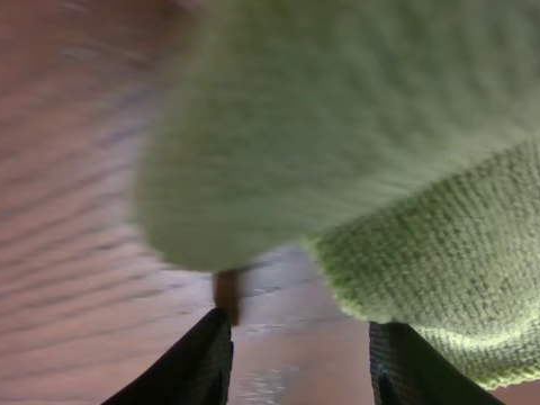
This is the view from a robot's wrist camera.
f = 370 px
what's the in-plane offset to the green cloth at (417,131) from the tool tip's line
(Unit: millimeters) Use signs: + is right and down.
Answer: (24, -54)
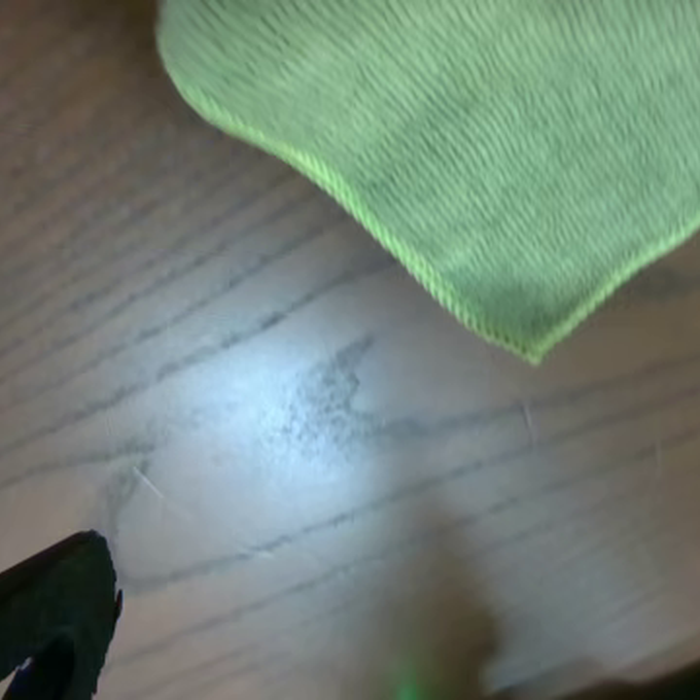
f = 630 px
what's the in-plane offset to the green cloth at (529,135) from the tool tip's line
(Unit: millimeters) Count right and down as positive.
Answer: (27, -55)
